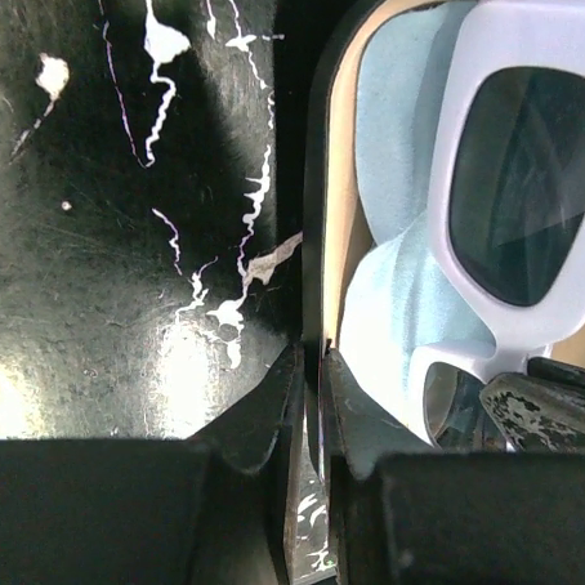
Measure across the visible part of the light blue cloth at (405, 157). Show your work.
Actual span ~ 8.4 cm
Edge pixels: (398, 17), (416, 345)
Apparent span = sqrt((416 - 398)**2 + (345 - 17)**2) = 328 px
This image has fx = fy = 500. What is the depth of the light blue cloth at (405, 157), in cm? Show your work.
Distance from the camera = focal length * actual span / apparent span = 500 * 8.4 / 328 = 12.8 cm
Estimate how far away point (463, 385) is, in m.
0.144
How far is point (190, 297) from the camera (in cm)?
13.2
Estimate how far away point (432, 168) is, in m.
0.116
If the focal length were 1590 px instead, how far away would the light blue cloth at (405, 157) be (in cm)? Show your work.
Distance from the camera = focal length * actual span / apparent span = 1590 * 8.4 / 328 = 40.7 cm
